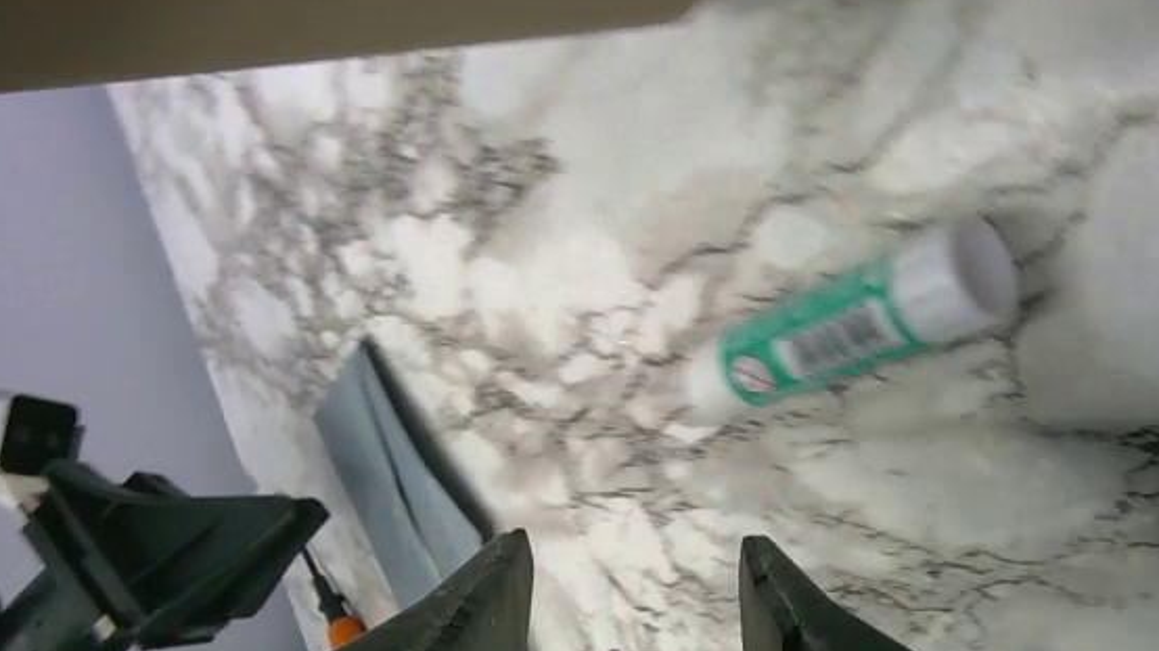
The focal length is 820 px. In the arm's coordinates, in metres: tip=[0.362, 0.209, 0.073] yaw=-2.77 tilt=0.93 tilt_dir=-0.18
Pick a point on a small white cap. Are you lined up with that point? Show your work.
Small white cap: pixel (955, 289)
Spot straight below the gripper: (847, 454)
Gap right in the image ≈ 0.032 m
Gap up in the image ≈ 0.046 m
Image right, in the arm's axes = (cos(yaw), sin(yaw)) = (cos(-2.77), sin(-2.77)) = (-0.932, -0.363)
Image up, in the arm's axes = (-sin(yaw), cos(yaw)) = (0.363, -0.932)
Move = gap right × image right + gap up × image up = 0.032 × (-0.932, -0.363) + 0.046 × (0.363, -0.932) = (-0.013, -0.054) m
Goal = tip + move = (0.362, 0.209) + (-0.013, -0.054) = (0.349, 0.155) m
Distance to move = √((-0.013)² + (-0.054)²) = 0.056 m
Lined up (within 0.02 m)? 0.056 ≥ 0.02, so no
